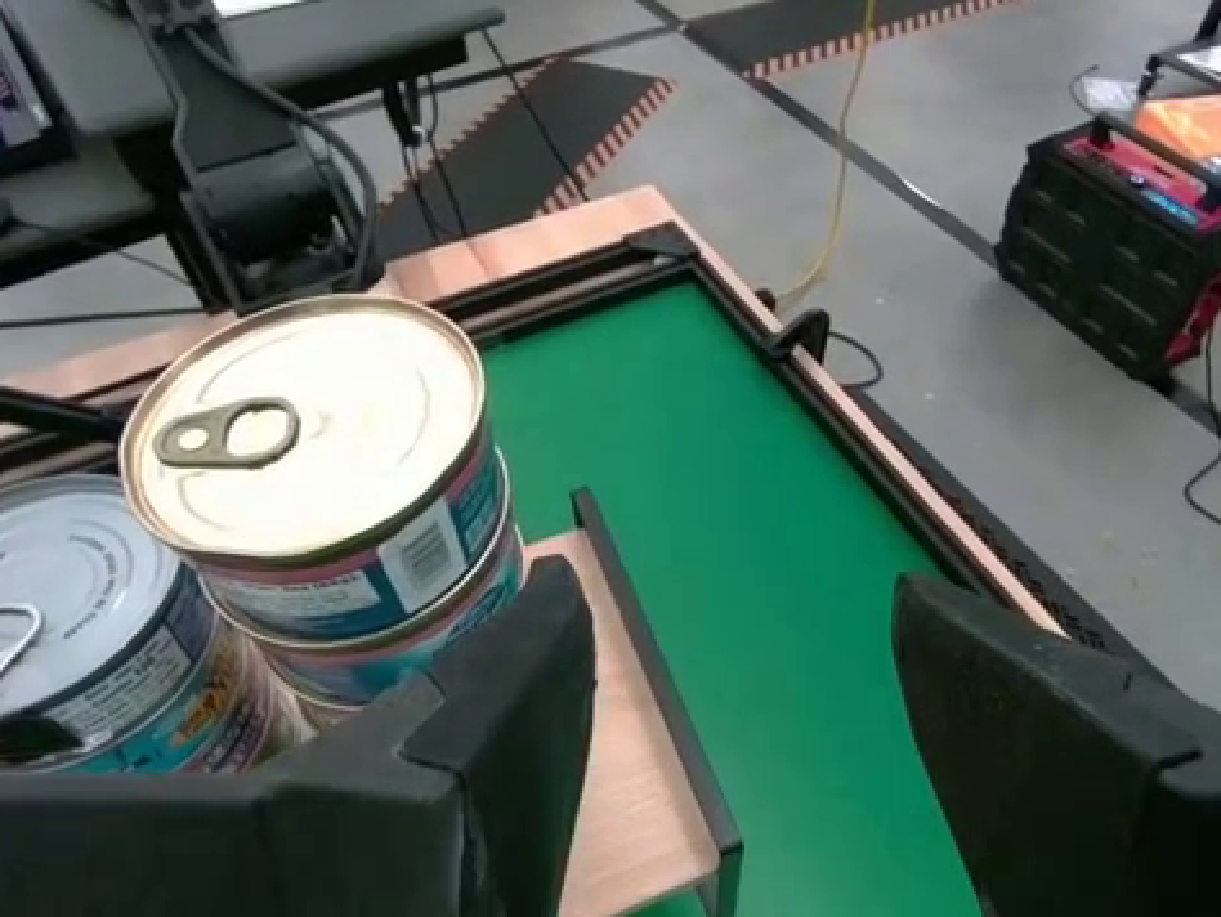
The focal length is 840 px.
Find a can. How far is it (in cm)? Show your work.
Location: (310, 462)
Edge pixels: (131, 506), (488, 437)
Apparent span = sqrt((488 - 131)**2 + (506 - 437)**2) = 364 px
True span ~ 8.1 cm
Distance from the camera = focal length * true span / apparent span = 840 * 8.1 / 364 = 18.7 cm
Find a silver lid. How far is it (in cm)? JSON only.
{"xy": [24, 586], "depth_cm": 24.0}
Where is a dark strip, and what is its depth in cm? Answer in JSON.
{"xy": [864, 160], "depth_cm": 276.1}
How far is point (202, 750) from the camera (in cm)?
27.4
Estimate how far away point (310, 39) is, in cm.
94.5
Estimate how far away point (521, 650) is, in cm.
8.0
